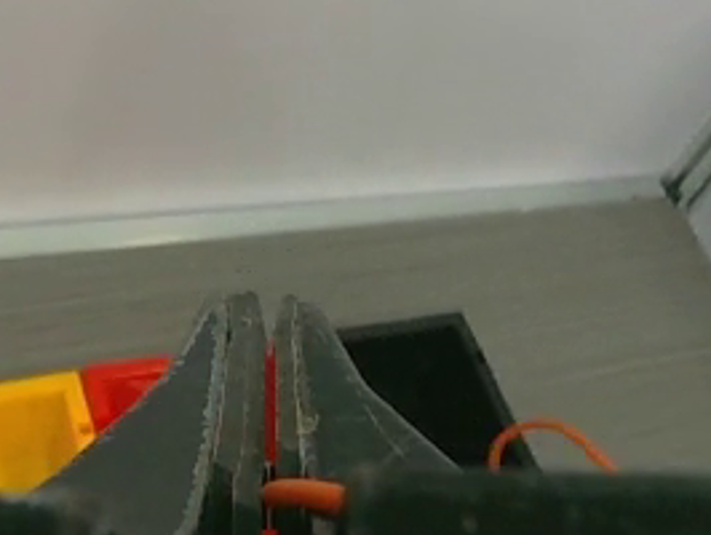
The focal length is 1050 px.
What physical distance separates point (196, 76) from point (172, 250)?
130 millimetres

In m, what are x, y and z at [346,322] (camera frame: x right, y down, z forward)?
(-0.008, 0.037, 0.733)

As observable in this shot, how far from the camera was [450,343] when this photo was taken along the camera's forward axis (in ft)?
2.165

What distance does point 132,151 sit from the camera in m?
0.694

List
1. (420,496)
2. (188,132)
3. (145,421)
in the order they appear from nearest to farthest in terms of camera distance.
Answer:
(420,496)
(145,421)
(188,132)

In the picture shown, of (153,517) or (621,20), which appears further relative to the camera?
(621,20)

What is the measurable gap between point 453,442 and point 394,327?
0.083 meters

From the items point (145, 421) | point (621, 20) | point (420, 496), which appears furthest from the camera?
point (621, 20)

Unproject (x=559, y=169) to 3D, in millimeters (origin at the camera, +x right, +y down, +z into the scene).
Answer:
(172, -83, 898)

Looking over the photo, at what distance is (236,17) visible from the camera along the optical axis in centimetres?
62.7

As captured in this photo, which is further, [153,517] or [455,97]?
[455,97]

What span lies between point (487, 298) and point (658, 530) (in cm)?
76.0

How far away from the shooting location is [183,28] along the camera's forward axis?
617 mm

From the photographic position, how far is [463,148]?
0.823 meters

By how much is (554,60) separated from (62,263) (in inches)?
14.95

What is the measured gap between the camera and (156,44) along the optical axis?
62.1 cm

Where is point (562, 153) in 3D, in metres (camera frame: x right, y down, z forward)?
(0.171, -0.095, 0.879)

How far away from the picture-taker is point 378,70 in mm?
711

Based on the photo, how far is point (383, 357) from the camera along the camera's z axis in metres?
0.664

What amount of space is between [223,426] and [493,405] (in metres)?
0.551

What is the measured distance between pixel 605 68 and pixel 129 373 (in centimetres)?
43.9

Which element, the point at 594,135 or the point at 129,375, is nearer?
the point at 129,375

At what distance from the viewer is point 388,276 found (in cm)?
77.1
